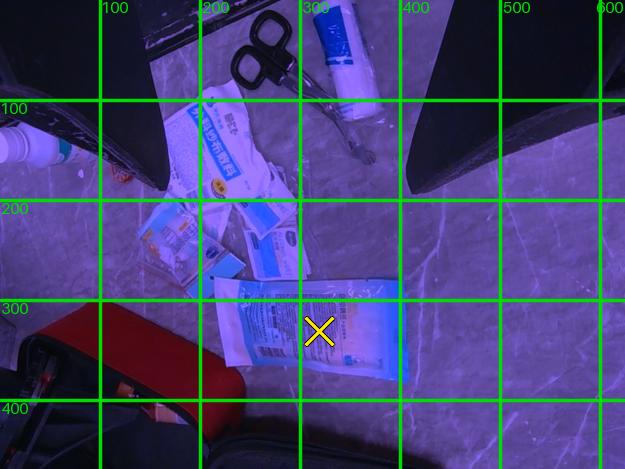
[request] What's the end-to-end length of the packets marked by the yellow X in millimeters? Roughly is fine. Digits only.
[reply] 174
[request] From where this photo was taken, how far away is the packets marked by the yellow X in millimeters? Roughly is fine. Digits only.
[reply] 372
